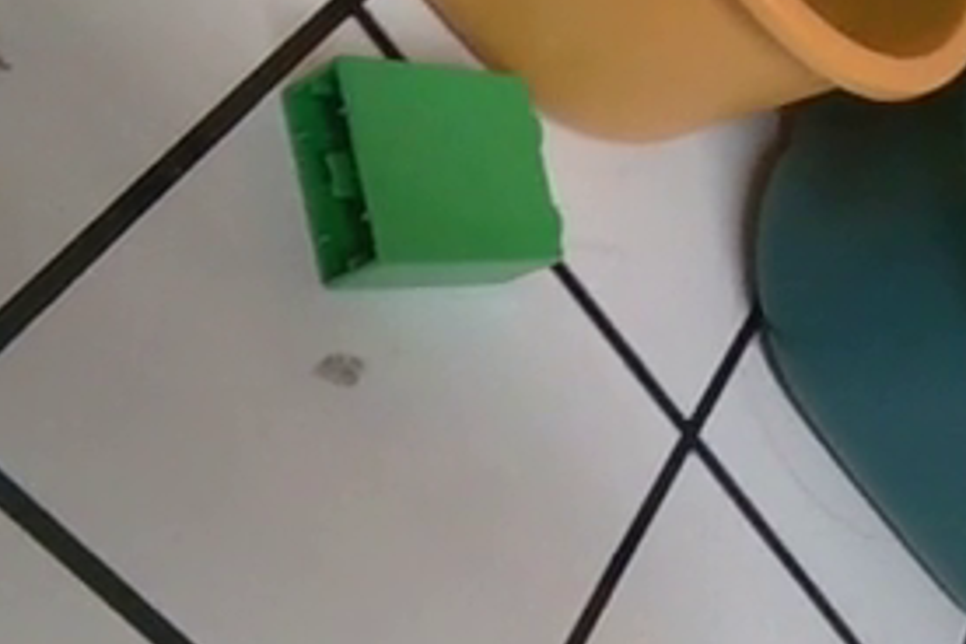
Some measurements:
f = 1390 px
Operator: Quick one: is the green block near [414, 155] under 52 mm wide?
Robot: yep
